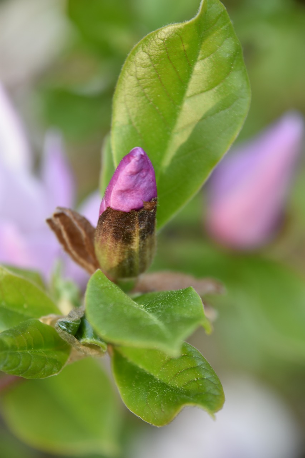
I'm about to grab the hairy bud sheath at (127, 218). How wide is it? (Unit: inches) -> Probably around 0.6 in.
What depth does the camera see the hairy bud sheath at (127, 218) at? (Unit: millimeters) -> Roughly 197 mm.
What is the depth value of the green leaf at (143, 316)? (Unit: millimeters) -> It's roughly 177 mm from the lens.
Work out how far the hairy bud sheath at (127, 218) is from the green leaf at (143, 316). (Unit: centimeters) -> approx 3.0 cm
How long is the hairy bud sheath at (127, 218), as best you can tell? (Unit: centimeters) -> 3.4 cm, roughly.
